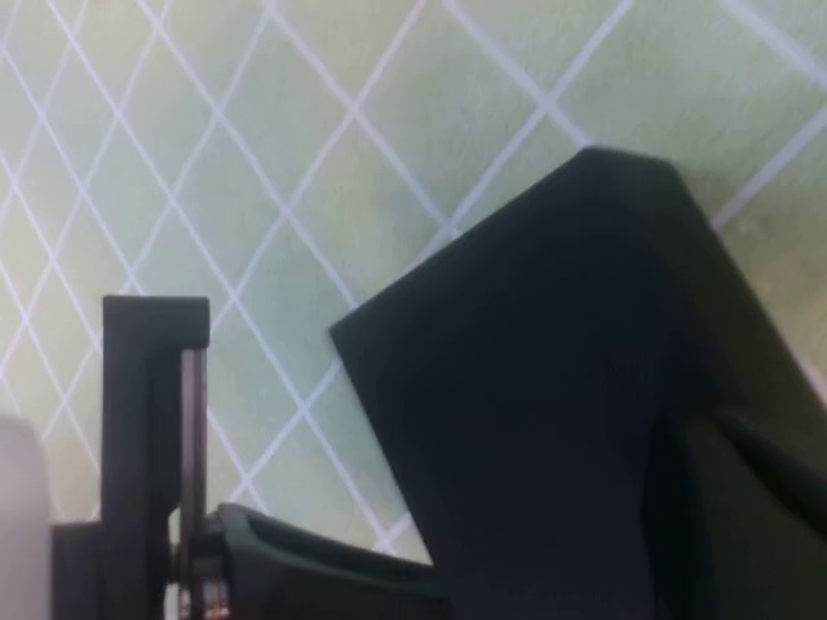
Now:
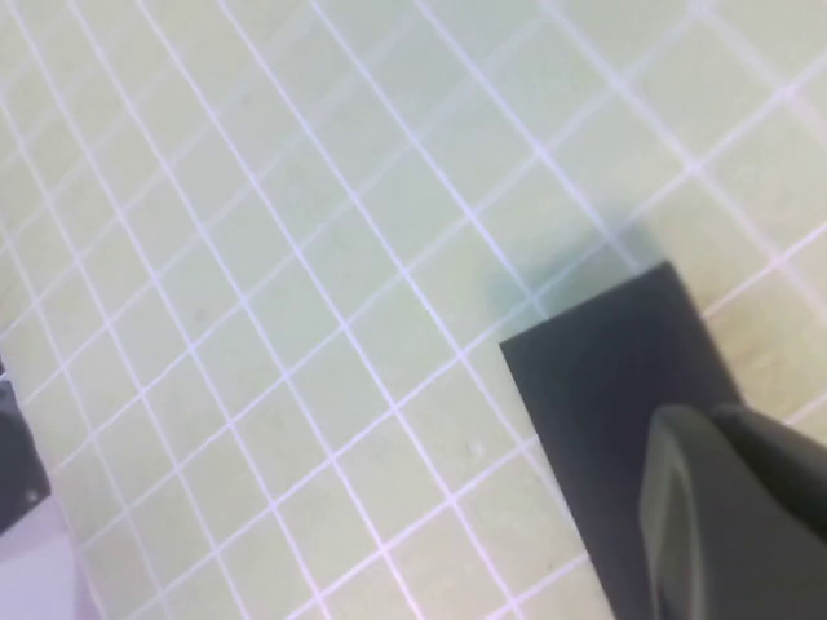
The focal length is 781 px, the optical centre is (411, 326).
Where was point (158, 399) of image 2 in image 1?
[74, 410]
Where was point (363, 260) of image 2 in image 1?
[236, 202]
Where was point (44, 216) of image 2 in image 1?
out of view
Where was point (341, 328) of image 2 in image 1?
[229, 303]
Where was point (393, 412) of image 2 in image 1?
[301, 415]
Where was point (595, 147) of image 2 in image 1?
out of view
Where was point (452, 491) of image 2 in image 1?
[384, 525]
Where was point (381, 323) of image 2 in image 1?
[269, 290]
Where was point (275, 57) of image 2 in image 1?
out of view
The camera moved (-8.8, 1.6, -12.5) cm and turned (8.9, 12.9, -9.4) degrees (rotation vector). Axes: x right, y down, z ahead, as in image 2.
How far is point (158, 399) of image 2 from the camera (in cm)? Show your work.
Match in image 1: (74, 410)
Lens distortion: small
With the camera's turn undone = (74, 410) rotated by (-8.9, -12.9, 9.4) degrees = (-196, 474)
Disparity in x = -196 - 158 = -354 px
Pixels from centre = -196 - 411 = -607 px
Depth = (focal length × move right - pixels from centre × move ahead) / disparity = (781 × (-8.8) - (-607) × (-12.5)) / (-354) = (-6872.8 - 7587.5) / (-354) = -14460.3 / (-354) = 40.8 cm
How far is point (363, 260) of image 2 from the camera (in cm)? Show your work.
Match in image 1: (236, 202)
Lens distortion: small
With the camera's turn undone = (236, 202) rotated by (-8.9, -12.9, 9.4) degrees = (58, 276)
Disparity in x = 58 - 363 = -305 px
Pixels from centre = 58 - 411 = -353 px
Depth = (focal length × move right - pixels from centre × move ahead) / disparity = (781 × (-8.8) - (-353) × (-12.5)) / (-305) = (-6872.8 - 4412.5) / (-305) = -11285.3 / (-305) = 37.0 cm
